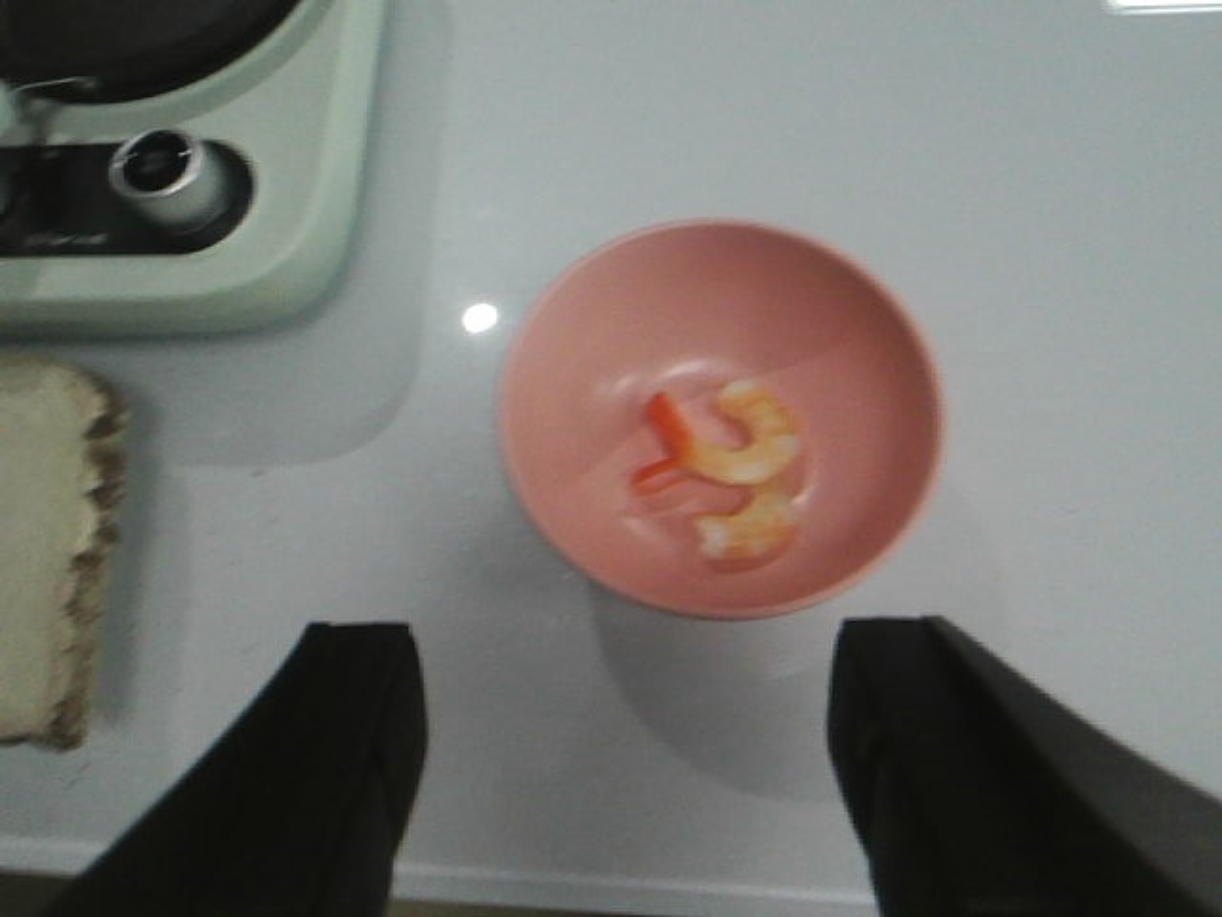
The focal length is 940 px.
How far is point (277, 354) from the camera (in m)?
0.38
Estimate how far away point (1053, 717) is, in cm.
8.7
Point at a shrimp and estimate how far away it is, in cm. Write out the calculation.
Pixel: (760, 526)
Edges: (700, 551), (792, 505)
Size in the image = √((792 − 700)² + (551 − 505)²) = 103 px
Real size ≈ 3.5 cm
Depth = focal length × real size ÷ size in the image = 940 × 3.5 ÷ 103 = 31.9 cm
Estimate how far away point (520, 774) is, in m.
0.30
